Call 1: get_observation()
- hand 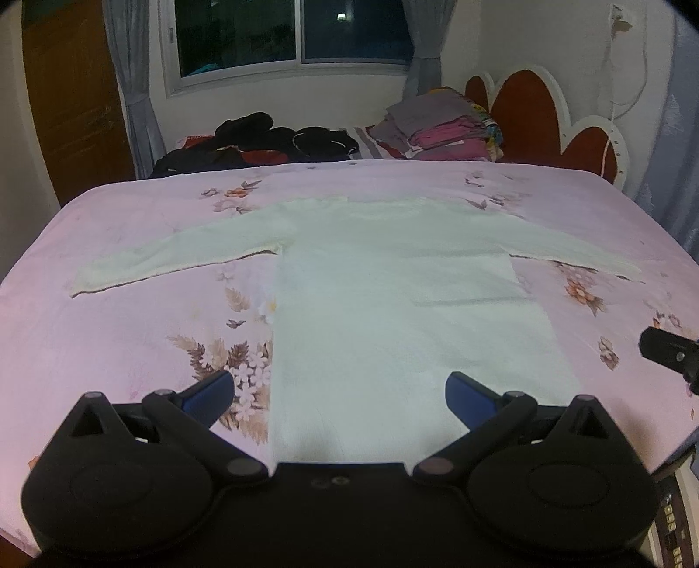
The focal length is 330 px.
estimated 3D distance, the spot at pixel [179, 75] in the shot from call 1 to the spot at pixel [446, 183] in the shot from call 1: 195.2 cm
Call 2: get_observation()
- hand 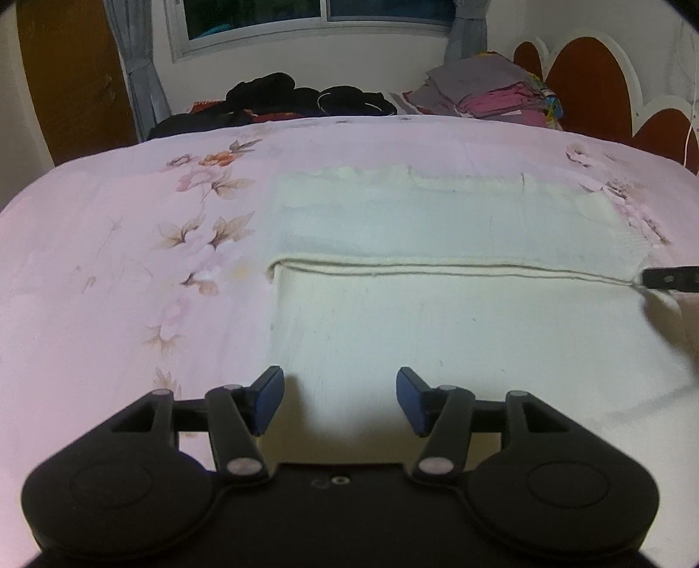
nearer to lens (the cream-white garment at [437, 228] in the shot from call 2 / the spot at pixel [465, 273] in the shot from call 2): the spot at pixel [465, 273] in the shot from call 2
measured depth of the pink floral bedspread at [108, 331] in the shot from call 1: 36.5 cm
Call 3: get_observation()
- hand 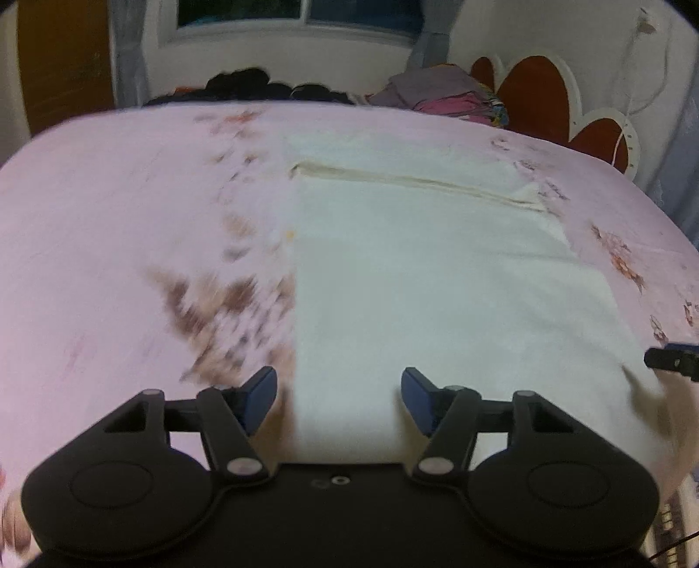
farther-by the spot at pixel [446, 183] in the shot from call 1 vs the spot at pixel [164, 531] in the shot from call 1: 66.4 cm
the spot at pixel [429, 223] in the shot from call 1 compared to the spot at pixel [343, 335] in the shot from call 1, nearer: the spot at pixel [343, 335] in the shot from call 1
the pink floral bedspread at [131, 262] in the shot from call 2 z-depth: 25.1 cm
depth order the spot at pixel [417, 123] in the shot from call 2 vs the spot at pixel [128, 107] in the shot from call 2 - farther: the spot at pixel [128, 107] in the shot from call 2
